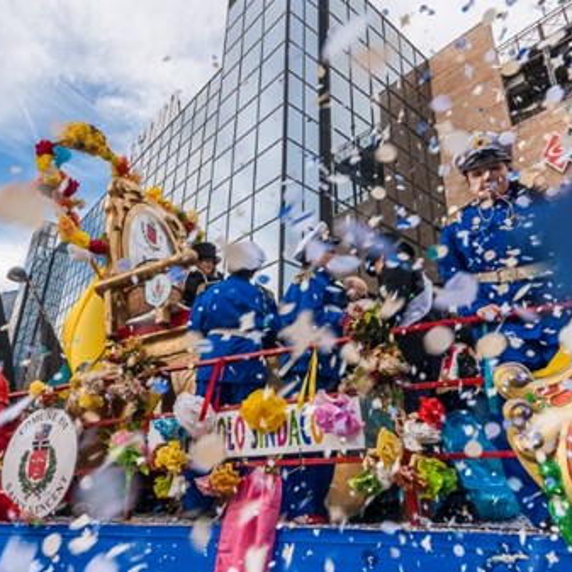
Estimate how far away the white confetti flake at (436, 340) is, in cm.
324.6
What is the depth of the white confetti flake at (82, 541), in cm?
322.5
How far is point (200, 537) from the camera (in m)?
2.77
